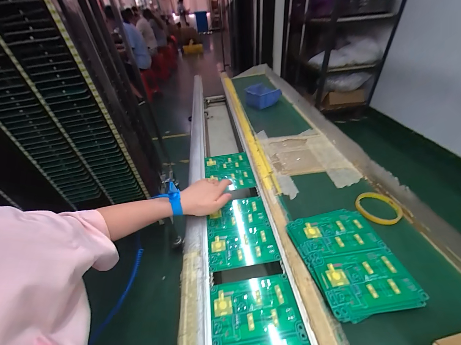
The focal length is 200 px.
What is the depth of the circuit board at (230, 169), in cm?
61.1
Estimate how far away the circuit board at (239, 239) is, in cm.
44.6
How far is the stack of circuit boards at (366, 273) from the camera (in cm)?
36.0
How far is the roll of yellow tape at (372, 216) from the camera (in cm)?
44.4
